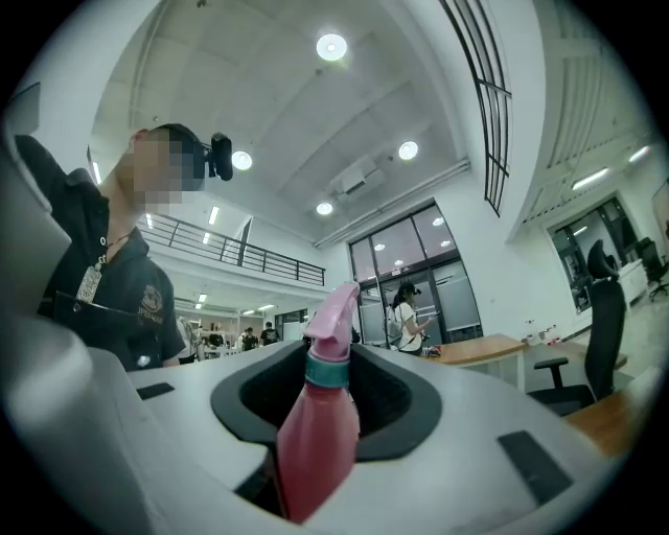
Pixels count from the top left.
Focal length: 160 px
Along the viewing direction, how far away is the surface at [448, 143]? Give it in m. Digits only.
2.96

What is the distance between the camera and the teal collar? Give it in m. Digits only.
0.09

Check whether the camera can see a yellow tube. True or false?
False.

